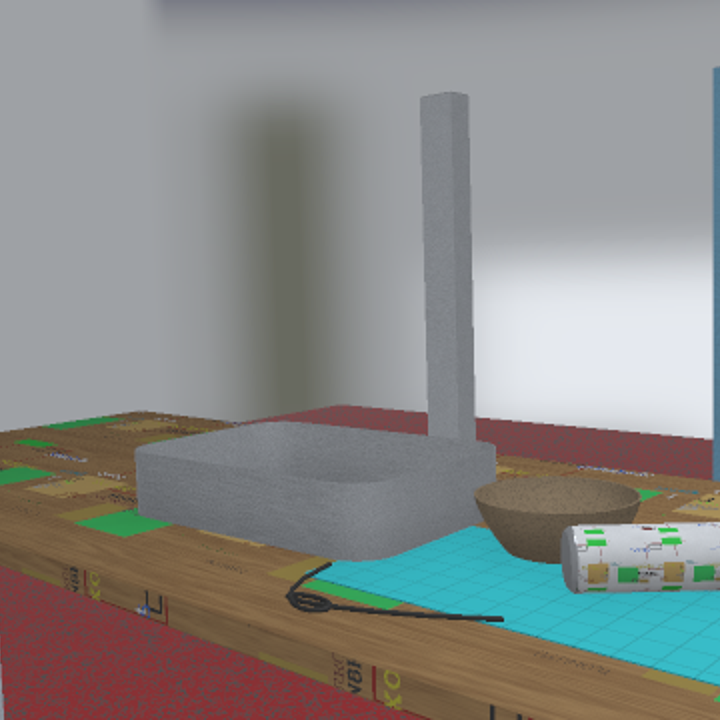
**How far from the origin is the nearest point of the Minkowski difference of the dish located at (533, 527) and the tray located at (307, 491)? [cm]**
3.4

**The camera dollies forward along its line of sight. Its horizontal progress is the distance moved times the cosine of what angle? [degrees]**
5

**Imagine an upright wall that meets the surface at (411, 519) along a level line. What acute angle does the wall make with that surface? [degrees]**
0

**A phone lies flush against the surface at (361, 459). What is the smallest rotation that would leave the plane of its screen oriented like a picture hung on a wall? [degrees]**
0

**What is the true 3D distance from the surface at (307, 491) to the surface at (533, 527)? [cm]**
20.9

